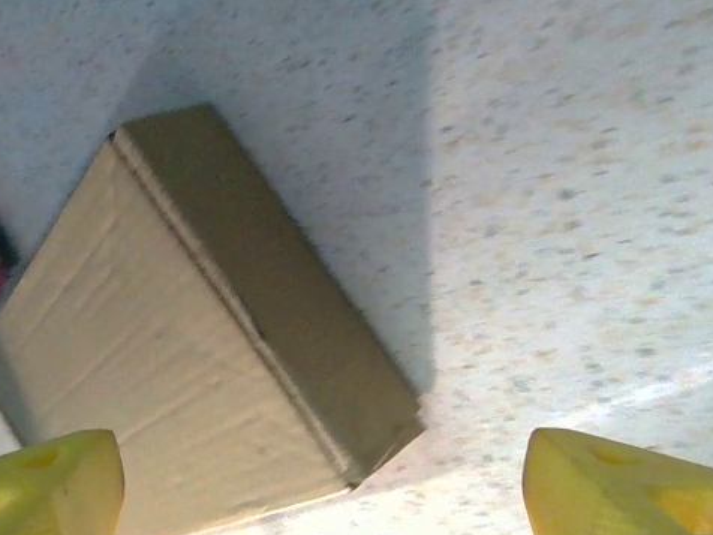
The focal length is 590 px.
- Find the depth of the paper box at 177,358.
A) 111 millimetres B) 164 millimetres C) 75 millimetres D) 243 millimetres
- D
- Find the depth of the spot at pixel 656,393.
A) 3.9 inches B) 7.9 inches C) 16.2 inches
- B
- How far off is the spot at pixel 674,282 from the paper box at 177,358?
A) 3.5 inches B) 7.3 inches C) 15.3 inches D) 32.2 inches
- B
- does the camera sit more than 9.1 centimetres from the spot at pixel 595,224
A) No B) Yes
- B
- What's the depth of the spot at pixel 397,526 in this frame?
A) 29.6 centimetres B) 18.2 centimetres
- A
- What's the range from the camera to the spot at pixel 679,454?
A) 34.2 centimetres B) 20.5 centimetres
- B
